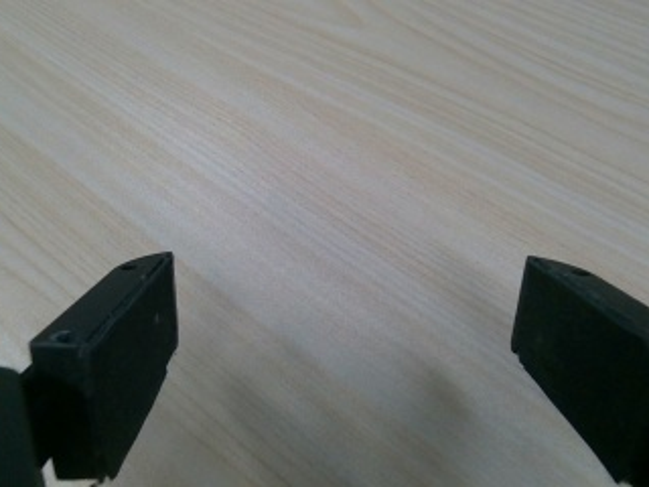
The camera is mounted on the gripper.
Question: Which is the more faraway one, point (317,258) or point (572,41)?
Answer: Point (572,41)

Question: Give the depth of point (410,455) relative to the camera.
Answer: About 112 millimetres

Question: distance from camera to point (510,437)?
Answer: About 116 millimetres

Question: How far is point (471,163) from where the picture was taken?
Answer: About 161 millimetres

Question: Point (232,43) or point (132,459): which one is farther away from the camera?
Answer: Point (232,43)

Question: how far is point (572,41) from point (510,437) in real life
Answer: About 176 millimetres

